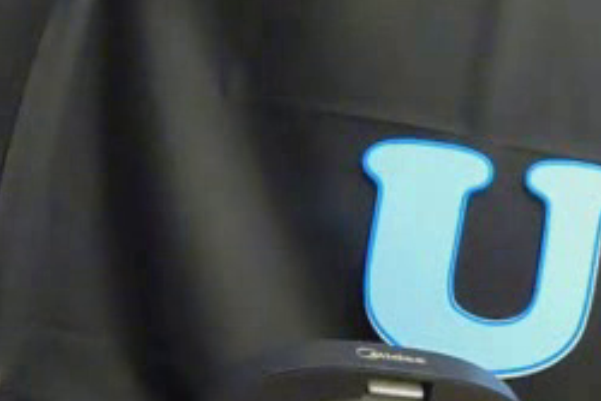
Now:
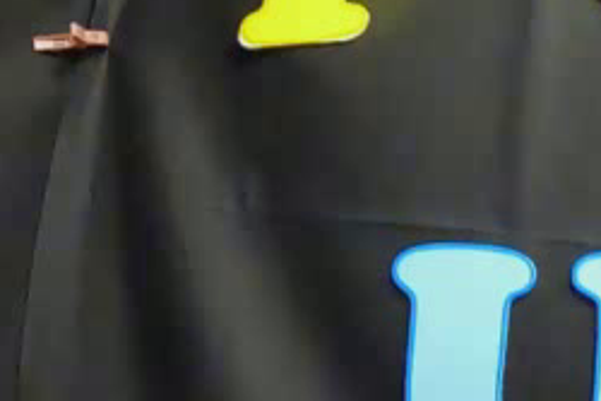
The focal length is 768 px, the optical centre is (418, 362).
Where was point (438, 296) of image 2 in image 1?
[402, 185]
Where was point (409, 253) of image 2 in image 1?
[380, 145]
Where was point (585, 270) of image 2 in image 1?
[538, 174]
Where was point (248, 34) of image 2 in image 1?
out of view
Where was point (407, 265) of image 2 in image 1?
[377, 155]
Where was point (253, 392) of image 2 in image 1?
[219, 267]
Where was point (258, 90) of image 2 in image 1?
out of view
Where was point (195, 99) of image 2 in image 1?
out of view
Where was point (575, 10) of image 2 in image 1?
out of view
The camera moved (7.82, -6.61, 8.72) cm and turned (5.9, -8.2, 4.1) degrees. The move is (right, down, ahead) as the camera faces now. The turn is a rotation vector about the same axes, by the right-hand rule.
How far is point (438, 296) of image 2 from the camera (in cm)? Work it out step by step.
Same point in image 1: (402, 185)
Lens distortion: too large to triangulate
Depth ≈ 86.9 cm
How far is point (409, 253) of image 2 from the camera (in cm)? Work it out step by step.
Same point in image 1: (380, 145)
Lens distortion: too large to triangulate
Depth ≈ 88.2 cm
